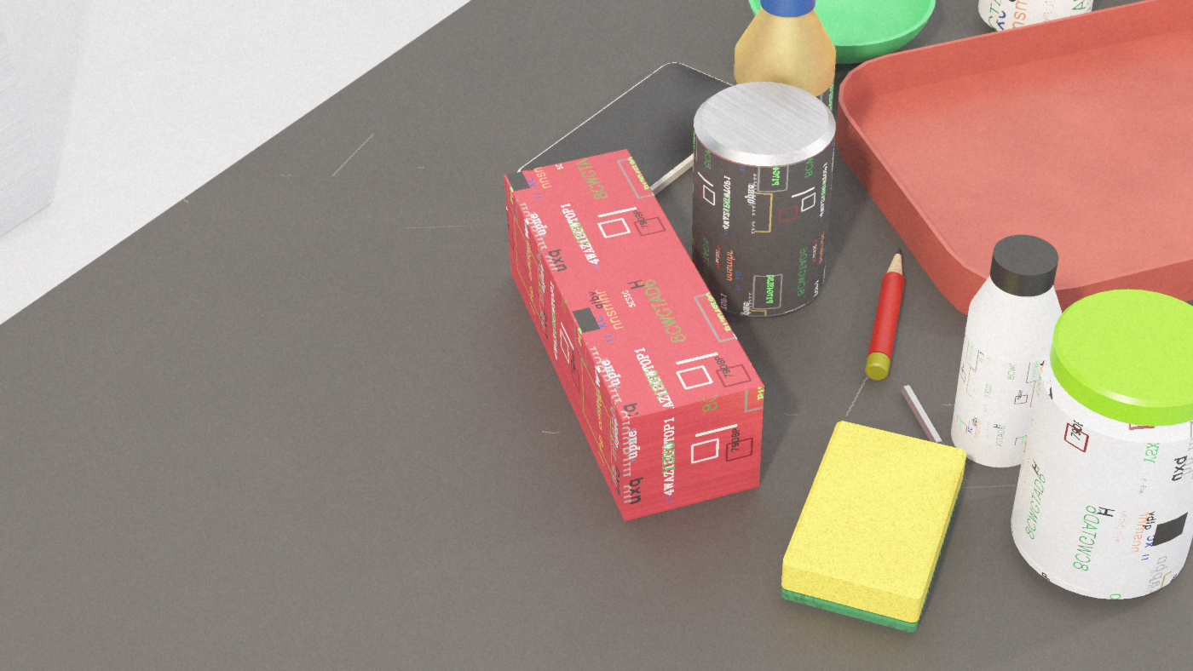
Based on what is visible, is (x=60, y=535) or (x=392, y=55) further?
(x=392, y=55)

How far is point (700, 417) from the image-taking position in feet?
2.853

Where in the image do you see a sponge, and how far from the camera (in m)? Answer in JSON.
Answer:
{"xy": [873, 526], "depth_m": 0.859}

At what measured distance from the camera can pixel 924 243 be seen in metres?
1.030

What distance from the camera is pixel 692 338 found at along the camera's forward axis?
0.894m

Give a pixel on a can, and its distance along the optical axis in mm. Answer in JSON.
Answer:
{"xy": [762, 197], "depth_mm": 951}

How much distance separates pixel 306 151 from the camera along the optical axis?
113.7 centimetres

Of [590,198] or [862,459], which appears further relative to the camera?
[590,198]

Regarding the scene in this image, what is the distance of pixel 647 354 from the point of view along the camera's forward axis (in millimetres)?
886

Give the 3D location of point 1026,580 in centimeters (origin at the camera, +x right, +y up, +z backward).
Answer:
(20.2, -11.5, -86.8)

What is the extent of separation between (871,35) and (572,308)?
0.399 meters

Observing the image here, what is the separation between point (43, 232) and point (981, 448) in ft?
6.273

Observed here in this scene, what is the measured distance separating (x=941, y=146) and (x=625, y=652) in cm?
42.8

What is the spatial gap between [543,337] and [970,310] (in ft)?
0.771

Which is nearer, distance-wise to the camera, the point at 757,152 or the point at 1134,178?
the point at 757,152

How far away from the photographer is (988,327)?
0.872 metres

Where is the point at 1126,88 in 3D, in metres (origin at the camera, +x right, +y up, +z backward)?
(0.333, 0.155, -1.160)

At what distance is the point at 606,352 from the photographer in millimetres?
888

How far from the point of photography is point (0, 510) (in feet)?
3.008
